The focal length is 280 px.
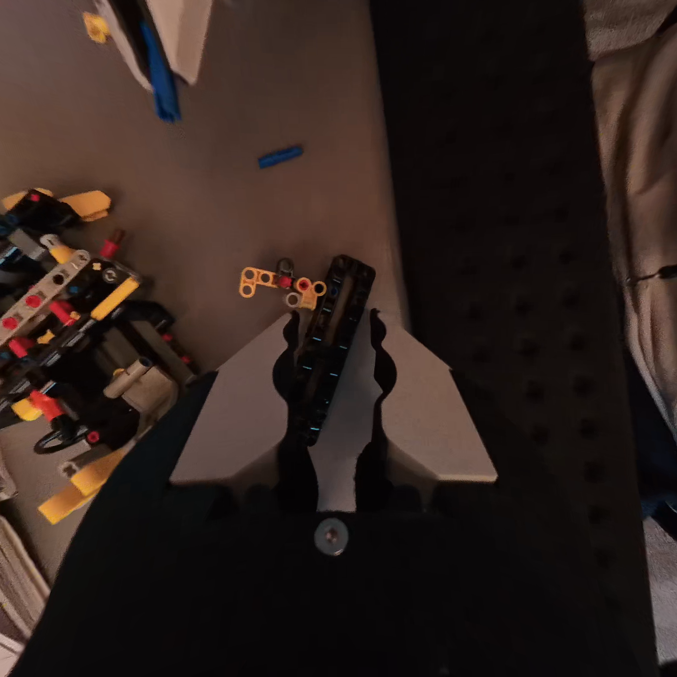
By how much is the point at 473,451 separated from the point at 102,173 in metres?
0.23

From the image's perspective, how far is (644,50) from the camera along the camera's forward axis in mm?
207

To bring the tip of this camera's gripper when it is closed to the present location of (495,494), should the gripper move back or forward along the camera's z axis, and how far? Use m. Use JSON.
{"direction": "back", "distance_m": 0.093}

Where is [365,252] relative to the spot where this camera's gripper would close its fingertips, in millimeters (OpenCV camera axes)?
(15, -34, 7)

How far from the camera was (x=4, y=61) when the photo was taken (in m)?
0.16

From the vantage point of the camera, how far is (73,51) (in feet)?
0.52

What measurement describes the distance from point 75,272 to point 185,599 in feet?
0.51

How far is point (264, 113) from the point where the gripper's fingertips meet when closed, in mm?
119

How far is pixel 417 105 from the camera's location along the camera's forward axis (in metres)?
0.14

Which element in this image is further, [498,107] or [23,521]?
[23,521]

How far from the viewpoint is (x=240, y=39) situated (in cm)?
15.8

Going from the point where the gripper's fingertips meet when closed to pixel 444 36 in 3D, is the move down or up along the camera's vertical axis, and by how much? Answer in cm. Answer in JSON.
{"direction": "up", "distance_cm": 13.1}

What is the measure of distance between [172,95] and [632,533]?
0.25m

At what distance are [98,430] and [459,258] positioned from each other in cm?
18.3

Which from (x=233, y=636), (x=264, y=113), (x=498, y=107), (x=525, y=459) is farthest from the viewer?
(x=264, y=113)

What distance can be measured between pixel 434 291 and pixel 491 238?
0.119 ft

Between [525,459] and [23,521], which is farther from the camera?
[23,521]

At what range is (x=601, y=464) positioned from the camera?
13.9 centimetres

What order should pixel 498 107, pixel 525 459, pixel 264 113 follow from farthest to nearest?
pixel 264 113, pixel 498 107, pixel 525 459

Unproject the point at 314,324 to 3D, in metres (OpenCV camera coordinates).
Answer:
(-0.013, -0.008, 0.154)

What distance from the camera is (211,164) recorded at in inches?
6.31

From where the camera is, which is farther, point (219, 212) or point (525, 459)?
point (219, 212)

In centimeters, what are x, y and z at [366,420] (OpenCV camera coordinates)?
(1.6, 4.7, 16.3)

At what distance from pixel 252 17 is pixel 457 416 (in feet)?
0.75

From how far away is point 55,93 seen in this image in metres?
0.16

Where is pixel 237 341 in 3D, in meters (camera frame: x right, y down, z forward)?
(-0.058, 0.002, 0.163)

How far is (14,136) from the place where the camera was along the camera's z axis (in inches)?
6.37
